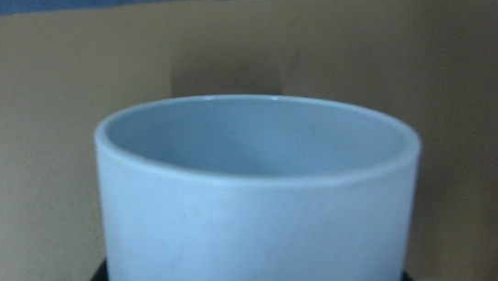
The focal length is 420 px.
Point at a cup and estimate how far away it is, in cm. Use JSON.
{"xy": [247, 202], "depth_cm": 9.2}
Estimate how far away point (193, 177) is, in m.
0.097
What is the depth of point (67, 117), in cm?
15.0
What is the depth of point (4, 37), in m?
0.147
